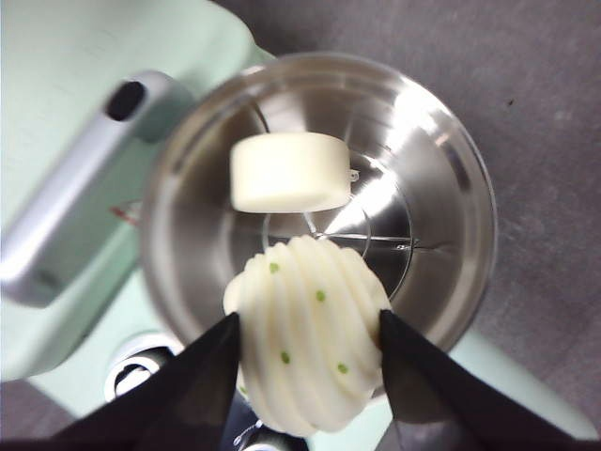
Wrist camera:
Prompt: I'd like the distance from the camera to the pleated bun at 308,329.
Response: 4.4 inches

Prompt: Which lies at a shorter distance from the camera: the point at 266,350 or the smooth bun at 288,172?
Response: The point at 266,350

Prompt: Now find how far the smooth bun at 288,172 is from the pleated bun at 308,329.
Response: 4.1 inches

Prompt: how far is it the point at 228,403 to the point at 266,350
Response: 0.6 inches

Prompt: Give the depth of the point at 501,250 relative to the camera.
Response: 12.6 inches

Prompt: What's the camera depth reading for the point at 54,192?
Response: 8.0 inches

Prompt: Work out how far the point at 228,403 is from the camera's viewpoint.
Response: 4.3 inches

